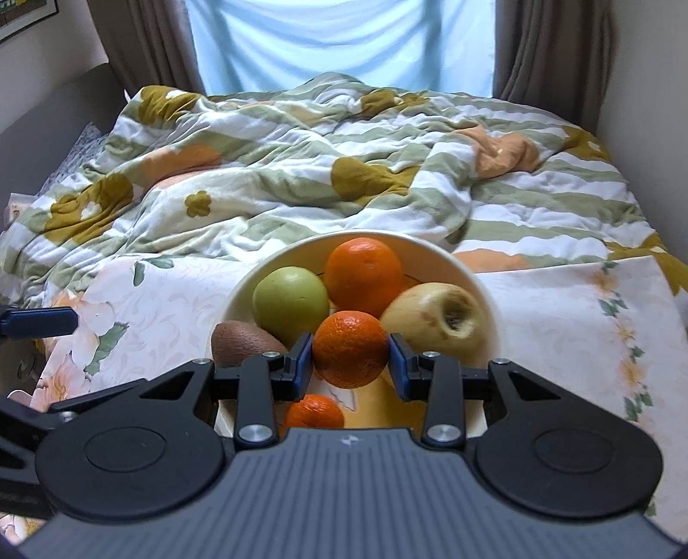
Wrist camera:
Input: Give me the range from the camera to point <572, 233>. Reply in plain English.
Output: Roughly 49.2cm.
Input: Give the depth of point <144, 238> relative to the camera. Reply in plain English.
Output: 60.5cm, roughly.
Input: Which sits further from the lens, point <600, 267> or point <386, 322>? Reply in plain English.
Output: The more distant is point <600, 267>.
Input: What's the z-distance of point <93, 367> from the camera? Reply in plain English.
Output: Somewhere near 22.5cm.
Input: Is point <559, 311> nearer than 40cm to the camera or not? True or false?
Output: True
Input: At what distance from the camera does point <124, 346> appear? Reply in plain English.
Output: 24.0cm.
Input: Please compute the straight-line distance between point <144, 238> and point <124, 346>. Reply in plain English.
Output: Somewhere around 45.6cm.
